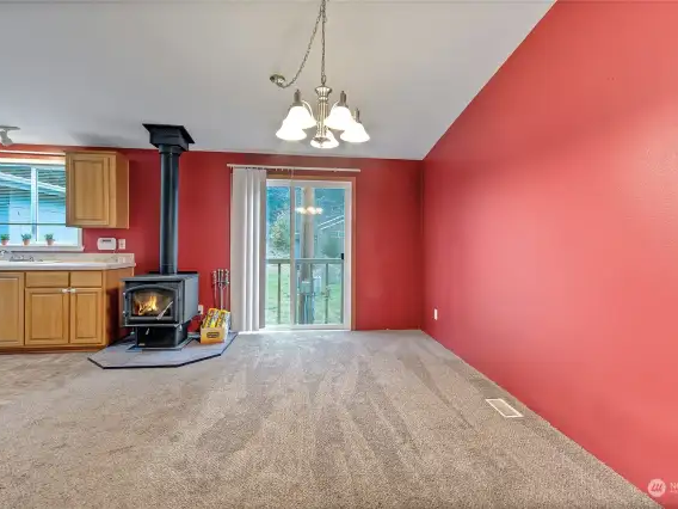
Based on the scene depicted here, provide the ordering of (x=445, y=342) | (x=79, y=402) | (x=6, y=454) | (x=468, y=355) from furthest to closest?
(x=445, y=342)
(x=468, y=355)
(x=79, y=402)
(x=6, y=454)

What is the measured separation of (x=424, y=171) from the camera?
177 inches

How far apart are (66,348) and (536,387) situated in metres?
4.47

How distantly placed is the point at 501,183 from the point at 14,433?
11.9 feet

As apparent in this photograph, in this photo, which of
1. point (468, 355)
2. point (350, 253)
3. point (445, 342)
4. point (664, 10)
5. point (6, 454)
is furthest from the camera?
point (350, 253)

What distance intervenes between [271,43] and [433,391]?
282 centimetres

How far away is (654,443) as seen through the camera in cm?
136

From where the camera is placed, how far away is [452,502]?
1391mm

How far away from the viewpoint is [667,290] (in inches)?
51.2

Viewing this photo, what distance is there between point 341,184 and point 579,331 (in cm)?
341

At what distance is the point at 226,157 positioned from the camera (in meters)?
4.42

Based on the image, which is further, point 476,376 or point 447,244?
point 447,244

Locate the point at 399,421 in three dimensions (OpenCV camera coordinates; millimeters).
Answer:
(390, 1060, 2079)

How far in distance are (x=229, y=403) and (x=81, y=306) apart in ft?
7.80

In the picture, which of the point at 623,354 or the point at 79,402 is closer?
the point at 623,354

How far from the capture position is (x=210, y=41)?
2358 mm

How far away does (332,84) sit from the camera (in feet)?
9.16

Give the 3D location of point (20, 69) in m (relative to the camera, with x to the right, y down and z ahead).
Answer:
(-2.51, -1.46, 2.74)

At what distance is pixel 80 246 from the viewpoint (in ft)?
14.0

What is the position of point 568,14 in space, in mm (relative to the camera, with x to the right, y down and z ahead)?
(1339, -1391, 1847)

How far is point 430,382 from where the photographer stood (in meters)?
2.68

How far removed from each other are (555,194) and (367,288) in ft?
9.57

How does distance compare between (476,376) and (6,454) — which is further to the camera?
(476,376)
